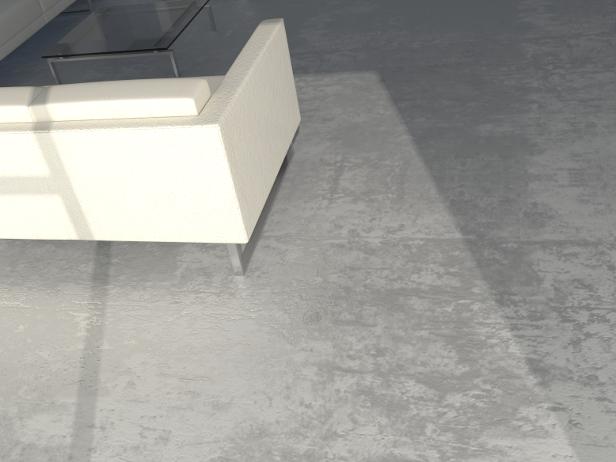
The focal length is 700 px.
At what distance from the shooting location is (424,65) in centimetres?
342

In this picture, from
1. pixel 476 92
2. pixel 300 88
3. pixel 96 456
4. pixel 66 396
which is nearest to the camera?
pixel 96 456

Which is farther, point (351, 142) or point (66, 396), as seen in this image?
point (351, 142)

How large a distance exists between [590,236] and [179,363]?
1.34m

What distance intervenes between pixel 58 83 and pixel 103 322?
2165 millimetres

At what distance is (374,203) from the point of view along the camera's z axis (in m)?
2.58

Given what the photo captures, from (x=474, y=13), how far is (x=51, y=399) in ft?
9.68

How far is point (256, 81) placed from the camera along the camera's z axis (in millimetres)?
2294

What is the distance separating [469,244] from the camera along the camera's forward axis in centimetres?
232

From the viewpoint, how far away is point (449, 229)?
2.40 meters

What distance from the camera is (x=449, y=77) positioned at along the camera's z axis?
3278mm

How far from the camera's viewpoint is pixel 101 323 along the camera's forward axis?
2278 mm

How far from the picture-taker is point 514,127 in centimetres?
284

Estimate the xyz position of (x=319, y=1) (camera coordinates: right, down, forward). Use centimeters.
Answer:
(7, -145, 437)

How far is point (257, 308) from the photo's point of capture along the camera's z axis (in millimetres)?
2229

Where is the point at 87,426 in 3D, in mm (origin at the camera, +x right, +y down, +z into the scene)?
(-614, 543, 1952)

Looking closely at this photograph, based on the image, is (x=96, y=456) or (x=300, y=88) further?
(x=300, y=88)

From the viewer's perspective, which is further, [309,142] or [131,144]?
[309,142]

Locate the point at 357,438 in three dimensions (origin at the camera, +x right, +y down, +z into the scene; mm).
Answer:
(124, 523, 1797)

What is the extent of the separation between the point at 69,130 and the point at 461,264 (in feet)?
4.23

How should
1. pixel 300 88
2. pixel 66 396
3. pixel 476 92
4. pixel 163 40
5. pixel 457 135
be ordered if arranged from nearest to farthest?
pixel 66 396 < pixel 457 135 < pixel 476 92 < pixel 300 88 < pixel 163 40

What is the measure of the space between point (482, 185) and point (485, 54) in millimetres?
1105

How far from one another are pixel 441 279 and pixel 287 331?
1.66 ft
